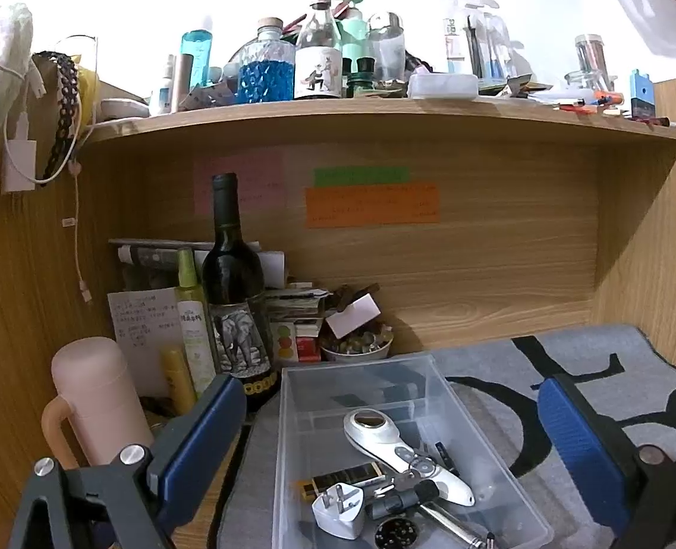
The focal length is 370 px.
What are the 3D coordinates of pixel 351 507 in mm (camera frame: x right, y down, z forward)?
(4, 179, 241)

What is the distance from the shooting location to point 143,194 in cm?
51.6

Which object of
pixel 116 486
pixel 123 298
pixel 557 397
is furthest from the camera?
pixel 123 298

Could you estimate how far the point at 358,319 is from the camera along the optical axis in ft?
1.672

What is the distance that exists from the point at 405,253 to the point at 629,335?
15.91 inches

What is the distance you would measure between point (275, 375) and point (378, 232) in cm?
26.7

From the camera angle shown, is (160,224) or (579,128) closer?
(579,128)

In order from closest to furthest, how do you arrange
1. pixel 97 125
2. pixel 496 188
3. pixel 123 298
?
pixel 97 125
pixel 123 298
pixel 496 188

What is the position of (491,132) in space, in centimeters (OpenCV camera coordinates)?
(19.8, -19.0, 42.7)

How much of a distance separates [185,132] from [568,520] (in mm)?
524

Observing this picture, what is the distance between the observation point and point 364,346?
0.497 metres

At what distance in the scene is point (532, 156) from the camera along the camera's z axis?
0.529m

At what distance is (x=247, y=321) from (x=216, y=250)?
83 mm

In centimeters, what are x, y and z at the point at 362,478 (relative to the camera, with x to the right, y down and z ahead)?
(1.7, 18.2, 29.0)

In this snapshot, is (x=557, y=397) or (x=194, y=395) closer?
(x=557, y=397)

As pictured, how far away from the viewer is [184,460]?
7.5 cm

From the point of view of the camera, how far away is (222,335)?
381mm

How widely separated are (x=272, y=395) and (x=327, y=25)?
42.5 cm

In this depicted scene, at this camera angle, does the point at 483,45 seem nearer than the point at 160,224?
Yes

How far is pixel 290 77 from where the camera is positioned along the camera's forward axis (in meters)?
0.342

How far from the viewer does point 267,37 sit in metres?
0.337

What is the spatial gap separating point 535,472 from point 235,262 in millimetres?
372

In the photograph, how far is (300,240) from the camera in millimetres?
561
